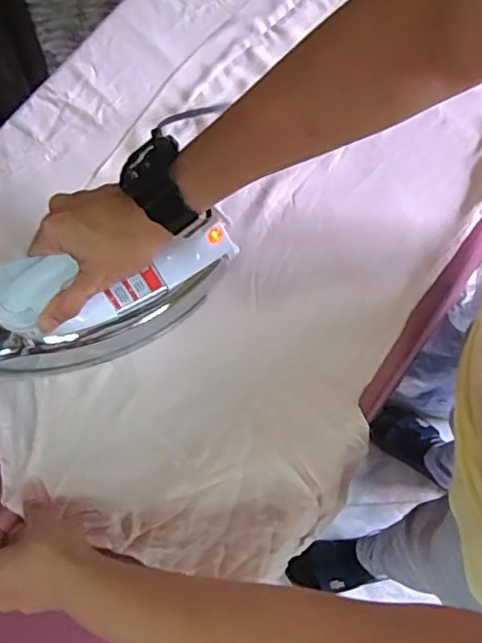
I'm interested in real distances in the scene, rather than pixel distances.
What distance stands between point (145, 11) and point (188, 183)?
35.7 centimetres

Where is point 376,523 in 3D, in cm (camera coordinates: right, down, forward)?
(29.4, 43.7, 126.5)

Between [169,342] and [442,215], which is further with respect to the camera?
[442,215]

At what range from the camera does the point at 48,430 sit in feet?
1.725

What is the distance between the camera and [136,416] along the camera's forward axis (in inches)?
21.09

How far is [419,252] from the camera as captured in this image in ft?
1.975

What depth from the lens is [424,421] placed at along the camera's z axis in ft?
4.270

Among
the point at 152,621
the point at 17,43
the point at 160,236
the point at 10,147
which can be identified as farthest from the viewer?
the point at 17,43

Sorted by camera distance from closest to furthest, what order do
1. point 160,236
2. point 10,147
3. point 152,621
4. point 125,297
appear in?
point 152,621 < point 160,236 < point 125,297 < point 10,147

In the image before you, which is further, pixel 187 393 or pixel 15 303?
pixel 187 393

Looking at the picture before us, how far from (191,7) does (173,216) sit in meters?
0.366

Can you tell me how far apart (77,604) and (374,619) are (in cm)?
19.3

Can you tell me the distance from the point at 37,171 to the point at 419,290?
39.5 cm

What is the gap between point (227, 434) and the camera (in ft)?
1.751

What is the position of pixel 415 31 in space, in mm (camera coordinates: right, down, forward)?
(96, -157, 329)

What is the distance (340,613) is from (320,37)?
1.079ft

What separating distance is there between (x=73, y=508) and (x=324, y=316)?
0.932 feet

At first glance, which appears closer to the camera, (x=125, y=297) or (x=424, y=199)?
(x=125, y=297)

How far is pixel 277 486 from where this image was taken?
52.1cm

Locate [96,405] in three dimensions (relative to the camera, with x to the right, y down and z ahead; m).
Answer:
(-0.128, 0.076, 0.536)

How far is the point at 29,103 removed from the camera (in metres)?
0.622

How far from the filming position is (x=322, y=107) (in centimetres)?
36.4

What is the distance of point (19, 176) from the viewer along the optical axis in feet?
1.974
